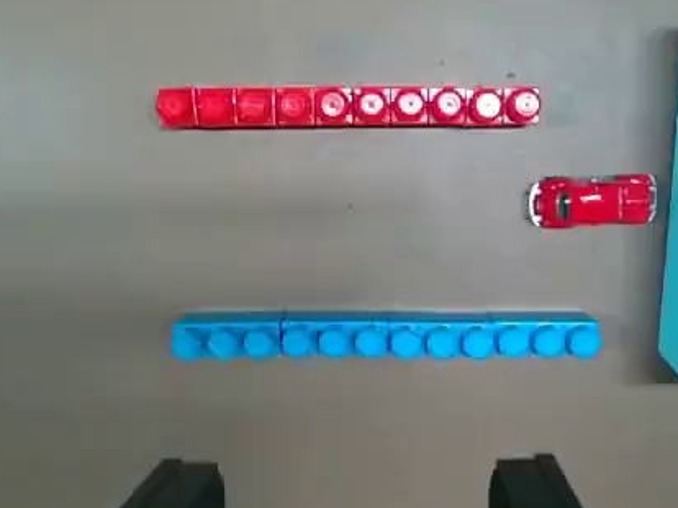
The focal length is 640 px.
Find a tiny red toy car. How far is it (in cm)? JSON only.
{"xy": [611, 199], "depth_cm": 55.1}
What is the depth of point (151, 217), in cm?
57.1
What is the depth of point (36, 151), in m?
0.56
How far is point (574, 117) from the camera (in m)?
0.57
